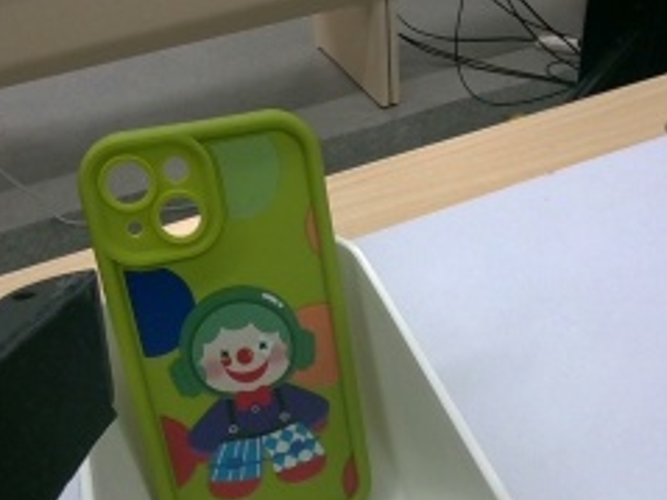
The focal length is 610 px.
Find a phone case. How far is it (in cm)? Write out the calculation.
Pixel: (221, 286)
Edge pixels: (121, 351), (344, 314)
Apparent size = sqrt((344 - 121)^2 + (351 - 314)^2) = 226 px
True size: about 7.5 cm
Distance = focal length * true size / apparent size = 610 * 7.5 / 226 = 20.2 cm
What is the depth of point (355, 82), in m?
2.00
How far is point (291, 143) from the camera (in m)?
0.20
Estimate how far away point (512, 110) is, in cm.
177.2
